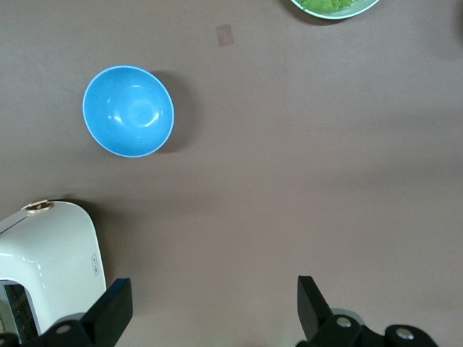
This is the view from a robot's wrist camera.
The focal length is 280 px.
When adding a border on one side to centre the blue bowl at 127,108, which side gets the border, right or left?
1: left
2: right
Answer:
1: left
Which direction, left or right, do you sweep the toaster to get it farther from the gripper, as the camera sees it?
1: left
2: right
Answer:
1: left
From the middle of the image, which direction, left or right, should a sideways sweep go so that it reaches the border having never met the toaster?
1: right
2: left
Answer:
1: right
